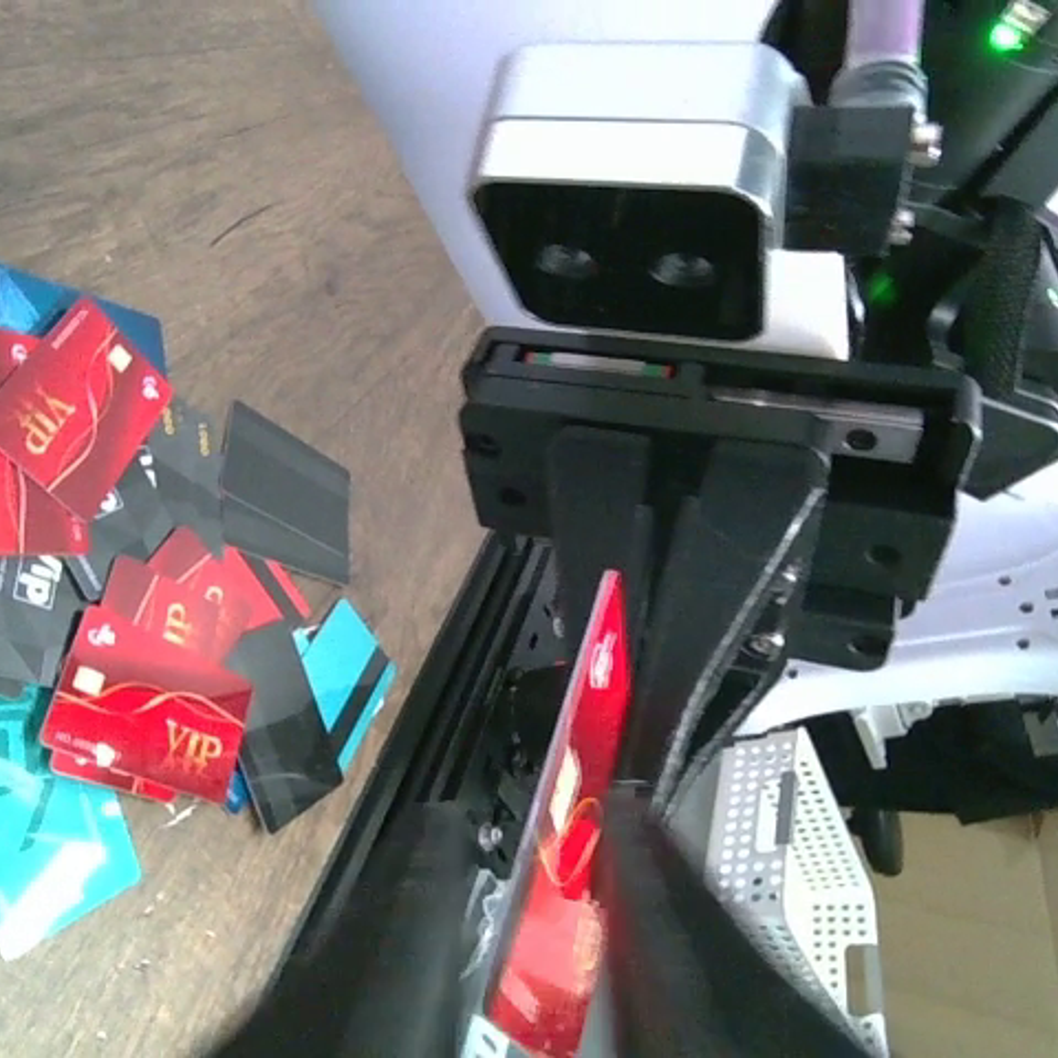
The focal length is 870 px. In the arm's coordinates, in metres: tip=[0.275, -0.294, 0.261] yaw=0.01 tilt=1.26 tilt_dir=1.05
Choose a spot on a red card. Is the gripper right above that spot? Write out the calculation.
Red card: at (580, 750)
Going straight down, the gripper lands at: (534, 851)
Gap right in the image: about 0.009 m
Gap up in the image: about 0.014 m
Image right, in the arm's axes = (cos(yaw), sin(yaw)) = (cos(0.01), sin(0.01)) = (1.000, 0.010)
Image up, in the arm's axes = (-sin(yaw), cos(yaw)) = (-0.010, 1.000)
Move = gap right * image right + gap up * image up = 0.009 * (1.000, 0.010) + 0.014 * (-0.010, 1.000) = (0.009, 0.014) m
Target = tip + move = (0.275, -0.294) + (0.009, 0.014) = (0.284, -0.280) m
Distance to move = sqrt(0.009^2 + 0.014^2) = 0.017 m
Lined up (within 0.02 m)? 0.017 < 0.02, so yes
